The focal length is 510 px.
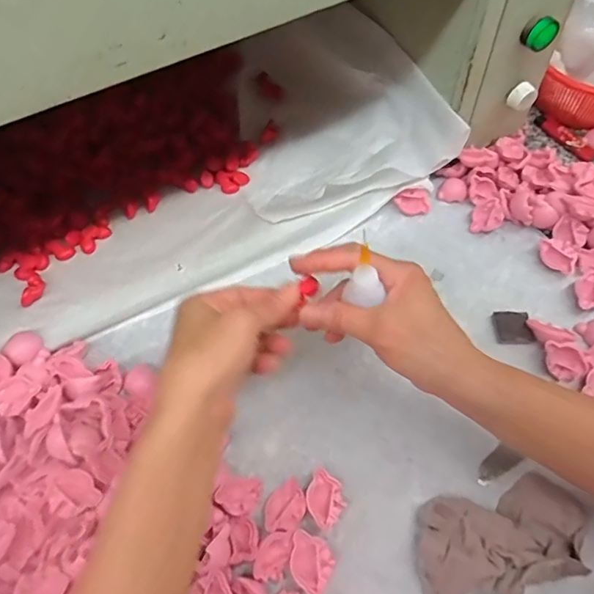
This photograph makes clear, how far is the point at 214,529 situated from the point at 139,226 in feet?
0.880

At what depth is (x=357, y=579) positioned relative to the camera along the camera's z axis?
1.214 feet

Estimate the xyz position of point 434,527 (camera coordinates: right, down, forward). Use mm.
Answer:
(93, 153, 374)

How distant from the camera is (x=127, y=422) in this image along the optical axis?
0.398 meters

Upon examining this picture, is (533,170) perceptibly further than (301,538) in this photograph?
Yes

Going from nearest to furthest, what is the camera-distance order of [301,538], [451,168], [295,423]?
[301,538], [295,423], [451,168]

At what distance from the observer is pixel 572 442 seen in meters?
0.330

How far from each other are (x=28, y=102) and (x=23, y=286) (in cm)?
24.7

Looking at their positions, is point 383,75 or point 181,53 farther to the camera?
point 383,75

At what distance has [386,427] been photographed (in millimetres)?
418

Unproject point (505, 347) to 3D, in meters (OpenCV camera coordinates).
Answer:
(0.175, 0.039, 0.442)

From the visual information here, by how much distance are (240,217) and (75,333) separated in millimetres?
177

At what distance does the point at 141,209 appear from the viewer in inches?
19.27

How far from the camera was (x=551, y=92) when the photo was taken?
0.551 metres

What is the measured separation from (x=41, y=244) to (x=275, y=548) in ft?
1.068

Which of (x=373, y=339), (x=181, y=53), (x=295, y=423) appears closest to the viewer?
(x=181, y=53)

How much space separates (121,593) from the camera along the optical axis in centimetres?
23.8

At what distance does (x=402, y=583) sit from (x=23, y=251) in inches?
16.08

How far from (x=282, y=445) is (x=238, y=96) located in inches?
14.74

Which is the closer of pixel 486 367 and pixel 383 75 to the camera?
pixel 486 367

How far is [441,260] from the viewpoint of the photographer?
48.4cm

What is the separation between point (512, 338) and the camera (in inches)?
17.42

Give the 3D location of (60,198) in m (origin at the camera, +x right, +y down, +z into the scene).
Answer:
(-0.231, -0.098, 0.487)
